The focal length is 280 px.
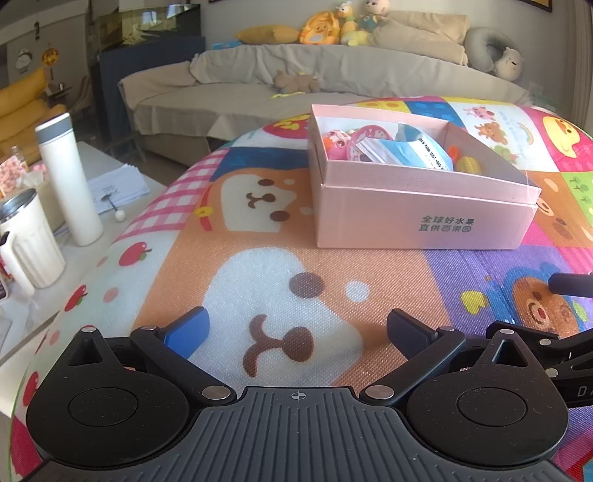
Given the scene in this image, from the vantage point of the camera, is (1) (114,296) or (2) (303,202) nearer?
(1) (114,296)

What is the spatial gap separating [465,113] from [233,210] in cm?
48.7

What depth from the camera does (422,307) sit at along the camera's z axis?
16.6cm

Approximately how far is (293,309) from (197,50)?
2579 millimetres

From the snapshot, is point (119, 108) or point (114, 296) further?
point (119, 108)

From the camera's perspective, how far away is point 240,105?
1089 mm

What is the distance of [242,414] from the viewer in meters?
0.05

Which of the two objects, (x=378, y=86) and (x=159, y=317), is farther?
(x=378, y=86)

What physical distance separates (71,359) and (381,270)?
0.19 m

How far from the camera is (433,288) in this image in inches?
7.01

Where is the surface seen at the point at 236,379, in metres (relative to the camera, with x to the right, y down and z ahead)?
(-0.031, 0.068, 0.128)

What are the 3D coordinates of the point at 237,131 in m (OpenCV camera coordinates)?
(-0.241, -0.456, 1.036)

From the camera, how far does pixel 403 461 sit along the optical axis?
38 millimetres

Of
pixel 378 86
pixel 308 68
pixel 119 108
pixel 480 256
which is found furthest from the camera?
pixel 119 108

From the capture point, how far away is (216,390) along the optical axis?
0.06 metres

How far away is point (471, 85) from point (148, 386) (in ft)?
4.50

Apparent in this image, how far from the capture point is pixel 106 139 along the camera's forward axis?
1.65 metres

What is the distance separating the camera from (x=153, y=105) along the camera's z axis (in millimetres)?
1375

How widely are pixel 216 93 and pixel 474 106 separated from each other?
136.4cm

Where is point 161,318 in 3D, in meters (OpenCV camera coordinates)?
(-0.083, 0.045, 0.153)

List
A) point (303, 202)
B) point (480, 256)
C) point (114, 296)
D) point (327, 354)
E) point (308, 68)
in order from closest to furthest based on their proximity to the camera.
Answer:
point (327, 354) → point (114, 296) → point (480, 256) → point (303, 202) → point (308, 68)

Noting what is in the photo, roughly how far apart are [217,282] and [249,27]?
2228mm

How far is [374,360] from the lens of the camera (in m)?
0.14
